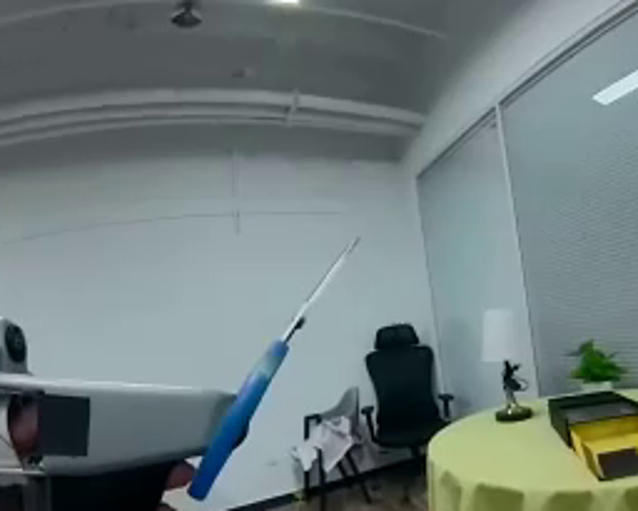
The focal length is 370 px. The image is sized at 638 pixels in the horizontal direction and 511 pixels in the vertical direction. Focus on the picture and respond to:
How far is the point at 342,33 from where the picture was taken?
3038mm

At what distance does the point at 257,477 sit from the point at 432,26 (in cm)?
364.2

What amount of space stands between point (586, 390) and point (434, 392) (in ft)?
6.361

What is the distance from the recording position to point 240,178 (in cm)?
320.4

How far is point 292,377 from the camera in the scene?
2.835 m

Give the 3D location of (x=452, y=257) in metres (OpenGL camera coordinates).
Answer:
(0.919, 0.007, -2.622)

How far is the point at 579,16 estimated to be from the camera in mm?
1489

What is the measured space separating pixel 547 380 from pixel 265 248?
222.5 cm

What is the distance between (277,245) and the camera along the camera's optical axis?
3.094m

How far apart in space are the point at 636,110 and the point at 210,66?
9.483ft

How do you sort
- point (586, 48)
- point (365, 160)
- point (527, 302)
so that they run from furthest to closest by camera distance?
point (365, 160), point (527, 302), point (586, 48)

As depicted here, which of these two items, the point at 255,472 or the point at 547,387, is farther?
the point at 255,472

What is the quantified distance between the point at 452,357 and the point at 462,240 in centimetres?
89.4

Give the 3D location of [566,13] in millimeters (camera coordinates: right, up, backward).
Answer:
(1061, 1313, -1563)

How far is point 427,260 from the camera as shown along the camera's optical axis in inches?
118.41

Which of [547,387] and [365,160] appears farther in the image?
[365,160]

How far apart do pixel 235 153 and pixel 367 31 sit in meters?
1.381

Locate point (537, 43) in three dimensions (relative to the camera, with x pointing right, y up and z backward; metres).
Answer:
(1.025, 1.224, -1.782)

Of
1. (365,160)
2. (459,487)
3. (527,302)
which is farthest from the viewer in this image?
(365,160)

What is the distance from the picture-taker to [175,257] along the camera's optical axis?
297.3cm

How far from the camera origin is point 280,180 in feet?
10.638

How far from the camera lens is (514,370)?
3.527 feet

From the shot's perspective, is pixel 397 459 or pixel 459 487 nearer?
pixel 459 487
